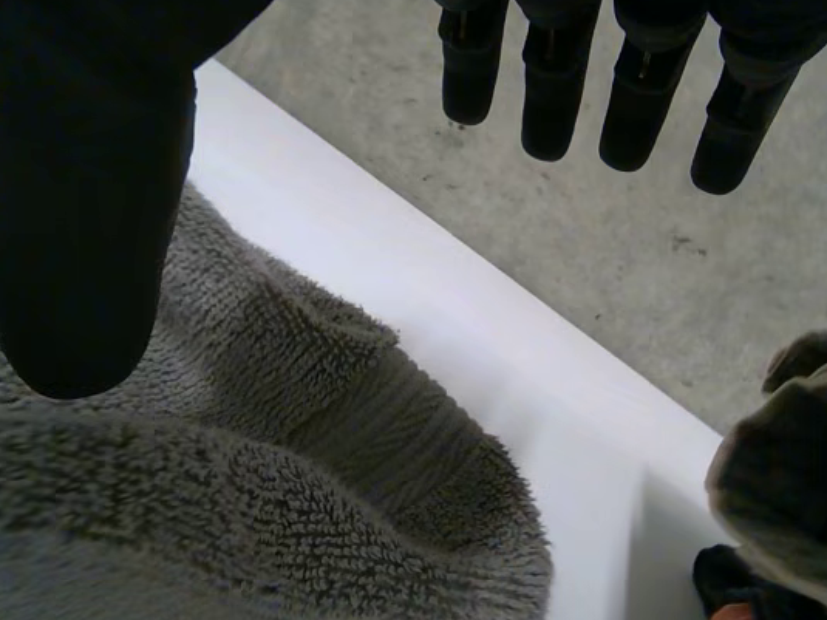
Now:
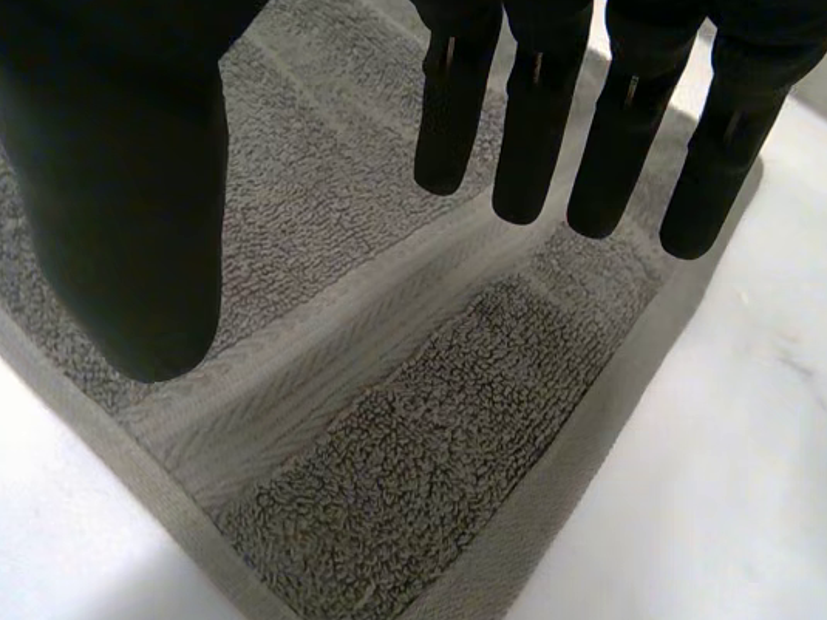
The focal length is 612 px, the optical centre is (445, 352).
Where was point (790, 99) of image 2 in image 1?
[518, 287]
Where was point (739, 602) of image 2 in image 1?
out of view
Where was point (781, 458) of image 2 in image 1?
out of view
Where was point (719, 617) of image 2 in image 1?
out of view
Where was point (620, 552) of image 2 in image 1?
out of view
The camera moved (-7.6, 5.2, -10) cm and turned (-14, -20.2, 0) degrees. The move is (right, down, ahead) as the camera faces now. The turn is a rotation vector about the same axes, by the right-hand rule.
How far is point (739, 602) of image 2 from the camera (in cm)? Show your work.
Match in image 1: out of view, so can't triangulate
Depth by eye ≈ 18.6 cm
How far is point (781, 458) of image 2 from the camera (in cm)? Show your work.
Match in image 1: out of view, so can't triangulate
Depth by eye ≈ 23.2 cm
